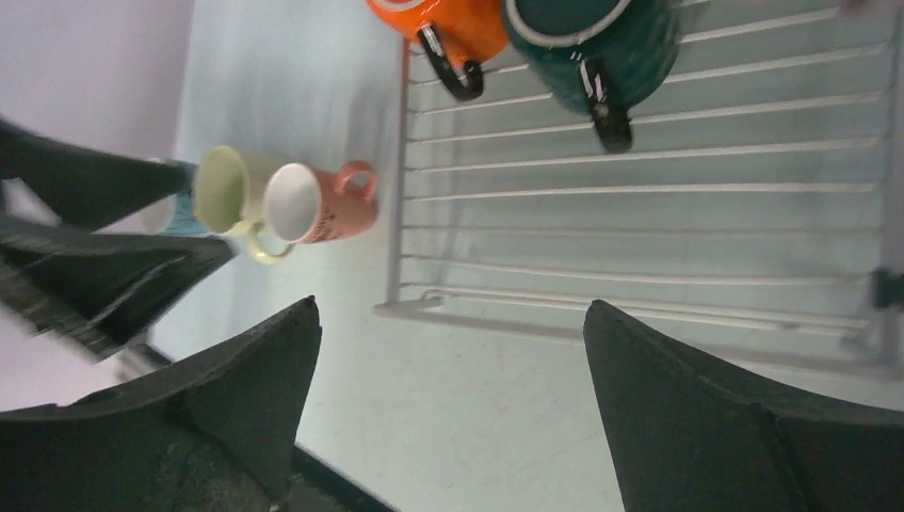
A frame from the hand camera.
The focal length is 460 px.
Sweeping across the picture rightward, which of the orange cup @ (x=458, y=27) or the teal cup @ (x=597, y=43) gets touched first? The orange cup.
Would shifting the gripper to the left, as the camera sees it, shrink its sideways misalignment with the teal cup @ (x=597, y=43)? No.
